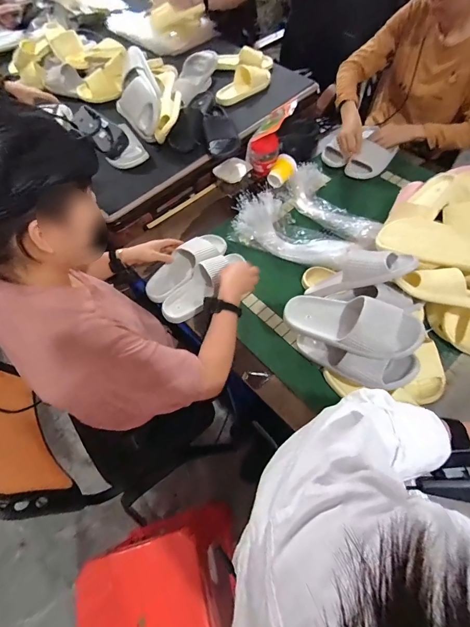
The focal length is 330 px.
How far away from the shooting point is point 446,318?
2.501ft

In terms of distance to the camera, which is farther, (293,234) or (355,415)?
(293,234)

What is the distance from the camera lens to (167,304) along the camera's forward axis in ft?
2.925

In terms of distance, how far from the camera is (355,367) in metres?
0.679

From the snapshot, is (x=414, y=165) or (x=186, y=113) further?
(x=414, y=165)

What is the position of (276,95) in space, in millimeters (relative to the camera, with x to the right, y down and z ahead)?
(148, -770, 1180)

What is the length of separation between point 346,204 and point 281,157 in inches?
9.55

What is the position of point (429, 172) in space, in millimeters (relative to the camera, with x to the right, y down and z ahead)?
(639, -463, 1100)

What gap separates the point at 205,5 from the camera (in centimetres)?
129.8

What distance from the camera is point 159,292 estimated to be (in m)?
0.946

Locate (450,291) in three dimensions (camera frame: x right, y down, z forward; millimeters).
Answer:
(436, -45, 676)

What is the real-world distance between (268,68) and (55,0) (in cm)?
93.9

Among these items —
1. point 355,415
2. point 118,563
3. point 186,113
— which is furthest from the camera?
point 186,113

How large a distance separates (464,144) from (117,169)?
1.061 metres

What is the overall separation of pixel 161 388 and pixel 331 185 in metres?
0.826

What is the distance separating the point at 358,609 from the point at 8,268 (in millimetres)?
580

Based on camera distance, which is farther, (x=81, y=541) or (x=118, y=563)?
(x=81, y=541)

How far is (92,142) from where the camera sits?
0.513 meters

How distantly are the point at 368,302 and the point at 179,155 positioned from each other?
76.5cm

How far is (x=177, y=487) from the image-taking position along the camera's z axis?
1.283 meters

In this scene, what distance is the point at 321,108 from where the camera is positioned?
1.349 meters

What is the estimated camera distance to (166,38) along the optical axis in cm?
127.0

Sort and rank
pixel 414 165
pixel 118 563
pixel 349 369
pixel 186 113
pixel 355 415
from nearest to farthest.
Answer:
1. pixel 355 415
2. pixel 349 369
3. pixel 118 563
4. pixel 186 113
5. pixel 414 165
